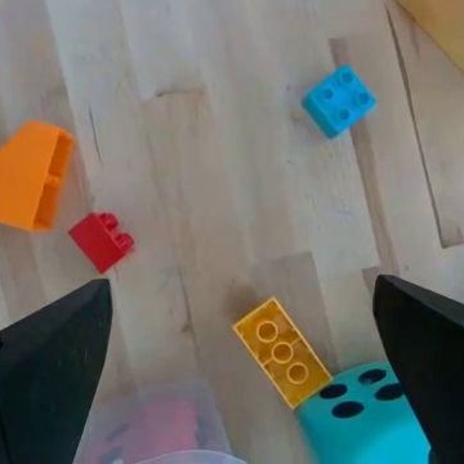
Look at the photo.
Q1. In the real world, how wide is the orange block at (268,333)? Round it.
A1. 3 cm

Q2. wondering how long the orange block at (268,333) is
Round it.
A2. 6 cm

